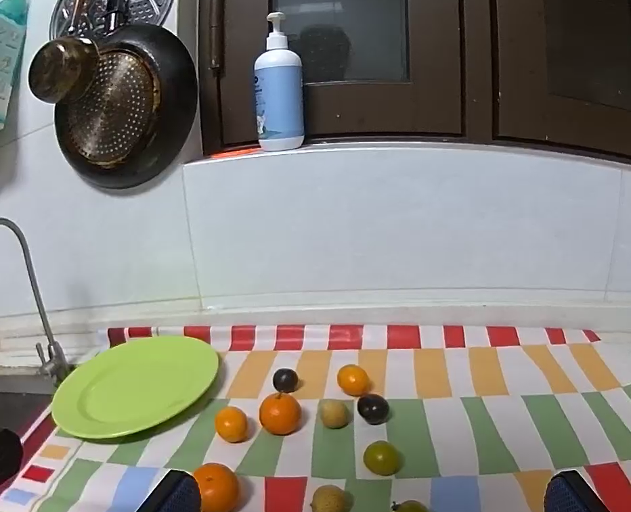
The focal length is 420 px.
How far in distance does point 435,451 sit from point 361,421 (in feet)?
0.27

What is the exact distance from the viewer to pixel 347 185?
51.1cm

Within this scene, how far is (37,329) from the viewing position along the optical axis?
60.5cm

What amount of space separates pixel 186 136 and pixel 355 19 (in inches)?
10.97

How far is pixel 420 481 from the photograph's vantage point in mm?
286

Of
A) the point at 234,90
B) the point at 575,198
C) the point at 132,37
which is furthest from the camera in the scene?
the point at 234,90

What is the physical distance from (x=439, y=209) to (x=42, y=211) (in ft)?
1.93

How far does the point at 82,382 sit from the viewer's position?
18.18 inches

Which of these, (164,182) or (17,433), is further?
(164,182)

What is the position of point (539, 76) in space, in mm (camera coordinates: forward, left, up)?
(498, -301, 276)

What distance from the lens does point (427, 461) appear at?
12.09 inches

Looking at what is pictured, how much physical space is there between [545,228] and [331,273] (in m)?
0.29

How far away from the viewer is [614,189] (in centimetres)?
46.3

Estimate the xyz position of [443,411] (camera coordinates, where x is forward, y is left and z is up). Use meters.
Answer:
(0.373, -0.125, -0.150)

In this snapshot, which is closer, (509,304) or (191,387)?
(191,387)

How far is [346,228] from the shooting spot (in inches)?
20.72

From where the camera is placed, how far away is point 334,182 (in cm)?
51.2

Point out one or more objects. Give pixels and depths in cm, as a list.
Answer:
- empty green plate [137, 386]: 45.9 cm
